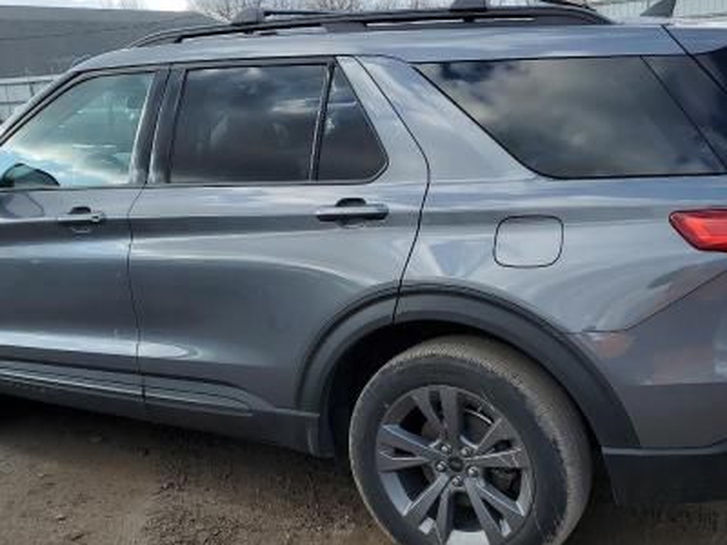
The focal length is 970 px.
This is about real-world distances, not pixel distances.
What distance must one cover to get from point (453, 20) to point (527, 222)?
88 centimetres

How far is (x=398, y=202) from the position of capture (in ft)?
10.1

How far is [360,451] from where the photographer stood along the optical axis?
128 inches

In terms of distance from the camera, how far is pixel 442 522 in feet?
10.4

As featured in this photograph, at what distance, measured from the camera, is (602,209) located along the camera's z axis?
2.77 metres

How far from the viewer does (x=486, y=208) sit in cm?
293

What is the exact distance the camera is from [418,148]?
3.12m

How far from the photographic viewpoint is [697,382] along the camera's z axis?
2.67 m

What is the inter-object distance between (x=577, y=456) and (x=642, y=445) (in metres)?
0.20

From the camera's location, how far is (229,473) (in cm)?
415

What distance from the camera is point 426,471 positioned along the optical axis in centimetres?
325

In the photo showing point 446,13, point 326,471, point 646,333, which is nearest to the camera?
point 646,333

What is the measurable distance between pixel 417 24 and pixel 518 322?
1.18m

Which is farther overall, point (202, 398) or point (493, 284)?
point (202, 398)

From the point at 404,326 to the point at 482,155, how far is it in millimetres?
614

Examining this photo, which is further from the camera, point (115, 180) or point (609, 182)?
point (115, 180)

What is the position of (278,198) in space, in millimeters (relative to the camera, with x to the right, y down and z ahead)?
(-289, -250, 3329)

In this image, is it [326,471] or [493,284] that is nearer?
[493,284]

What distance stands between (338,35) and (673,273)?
1.48 m

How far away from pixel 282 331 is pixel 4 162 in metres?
1.66

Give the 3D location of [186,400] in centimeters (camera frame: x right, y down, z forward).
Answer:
(-67, 49, 364)

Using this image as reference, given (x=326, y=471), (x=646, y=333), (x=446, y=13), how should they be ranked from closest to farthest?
(x=646, y=333) → (x=446, y=13) → (x=326, y=471)

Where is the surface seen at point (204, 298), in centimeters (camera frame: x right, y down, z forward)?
(-57, 10, 350)
